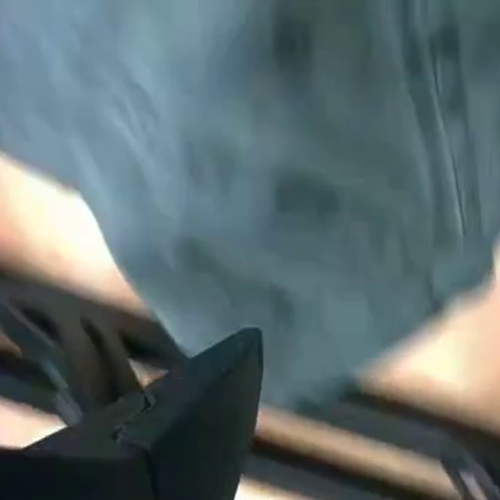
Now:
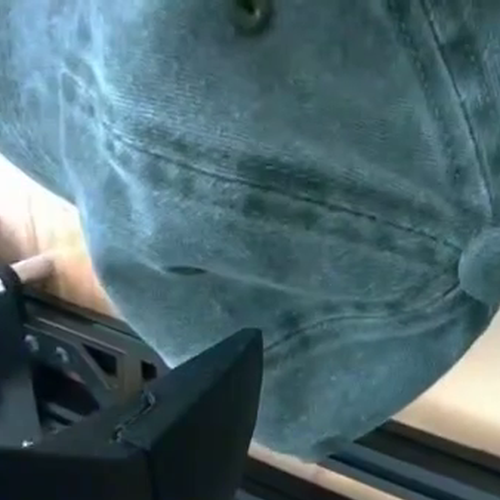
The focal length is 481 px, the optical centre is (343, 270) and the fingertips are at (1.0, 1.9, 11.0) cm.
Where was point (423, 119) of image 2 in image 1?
[416, 143]
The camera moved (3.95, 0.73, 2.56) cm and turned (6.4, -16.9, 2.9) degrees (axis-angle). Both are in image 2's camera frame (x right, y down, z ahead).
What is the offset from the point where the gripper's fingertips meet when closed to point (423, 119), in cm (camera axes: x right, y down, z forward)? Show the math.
In image 1: (416, 143)
Lens distortion: small
With the camera's turn undone = (416, 143) rotated by (-6.4, 16.9, -2.9) degrees = (563, 183)
Parallax in x = 563 − 423 = 140 px
Pixels from centre = 563 − 343 = 220 px
Depth = (focal length × move right − pixels from centre × move ahead) / parallax = (481 × 3.95 − 220 × 2.56) / 140 = (1899.95 − 563.2) / 140 = 1336.75 / 140 = 9.5 cm
Right of the camera = (x − centre x) × depth / focal length = (423 − 343) × 9.5 / 481 = 1.6 cm
Down from the camera = (y − centre y) × depth / focal length = (119 − 270) × 9.5 / 481 = -3.0 cm
From the fingertips = (right, down, depth) − fingertips = (1.6, -3.0, 9.5) − (1.0, 1.9, 11.0) = (0.6, -4.9, -1.5) cm
Is that point where the fingertips would close? no
